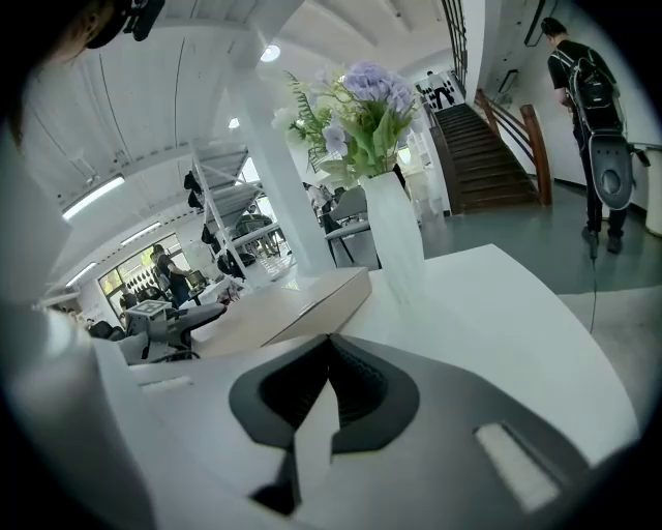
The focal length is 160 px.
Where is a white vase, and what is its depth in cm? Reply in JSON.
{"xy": [396, 234], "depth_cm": 21.4}
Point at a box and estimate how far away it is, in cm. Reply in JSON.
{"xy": [304, 297], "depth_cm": 26.9}
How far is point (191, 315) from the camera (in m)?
0.192
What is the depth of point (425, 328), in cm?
19.2
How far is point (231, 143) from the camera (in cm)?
105.3
